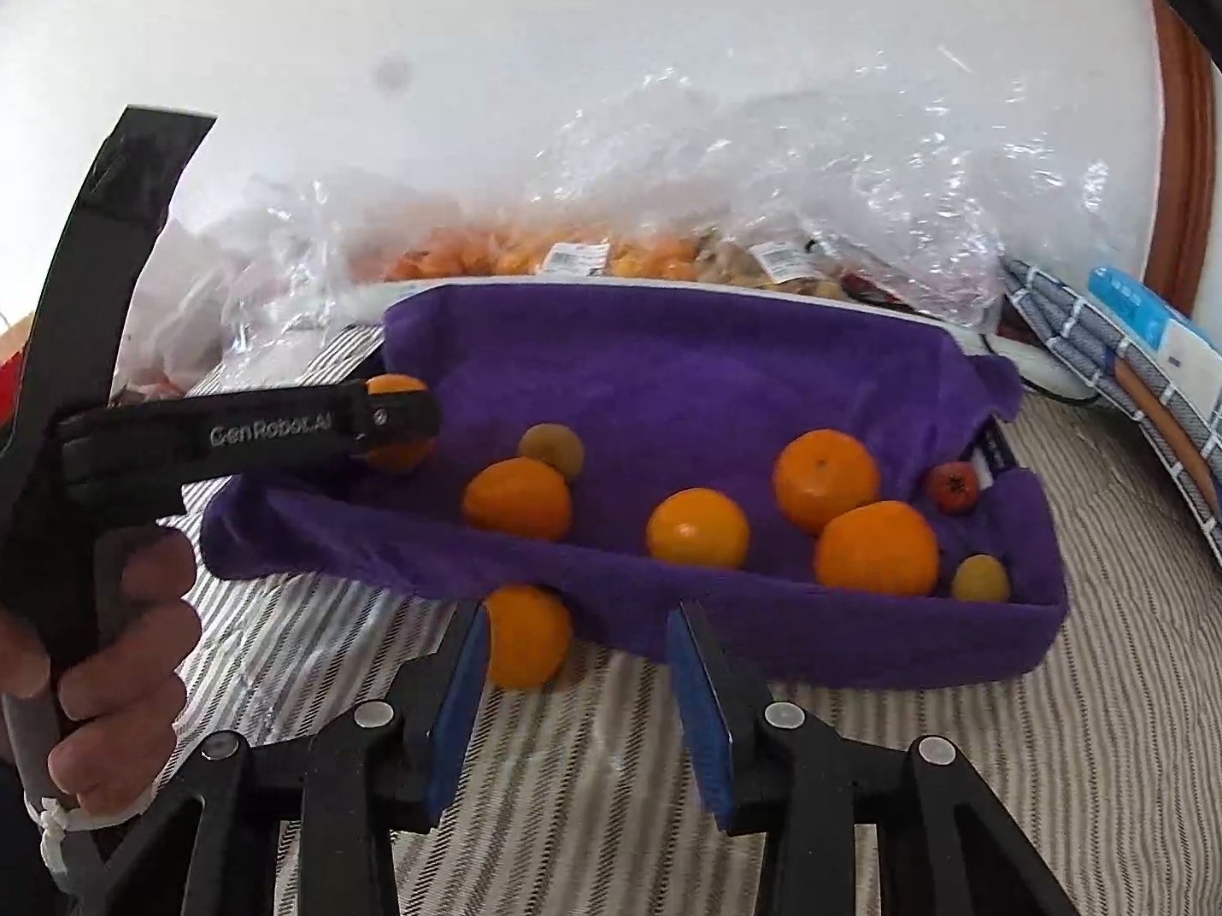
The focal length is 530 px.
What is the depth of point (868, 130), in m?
0.279
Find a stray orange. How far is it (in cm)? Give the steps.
Location: (518, 495)
Edge pixels: (466, 486), (571, 506)
Apparent span = sqrt((571 - 466)^2 + (506 - 486)^2) = 107 px
Physical span ≈ 3.9 cm
Depth = focal length * physical span / apparent span = 530 * 3.9 / 107 = 19.3 cm
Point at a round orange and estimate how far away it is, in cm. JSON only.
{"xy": [826, 472], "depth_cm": 17.6}
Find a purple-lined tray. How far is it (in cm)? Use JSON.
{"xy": [679, 387], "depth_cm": 27.2}
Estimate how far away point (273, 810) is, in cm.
5.5
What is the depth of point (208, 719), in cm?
15.3
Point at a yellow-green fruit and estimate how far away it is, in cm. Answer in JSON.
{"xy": [984, 579], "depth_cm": 14.3}
